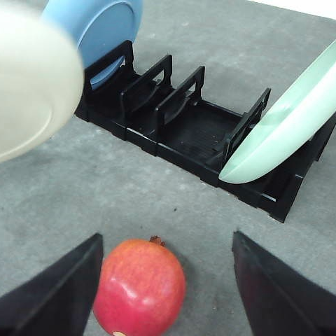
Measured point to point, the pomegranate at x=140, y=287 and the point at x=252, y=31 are 53.3 cm apart.
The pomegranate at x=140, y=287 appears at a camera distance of 24.0 cm.
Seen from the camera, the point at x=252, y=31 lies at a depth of 60.1 cm.
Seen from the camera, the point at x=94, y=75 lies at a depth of 43.2 cm.
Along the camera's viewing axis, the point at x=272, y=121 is 37.2 cm out.
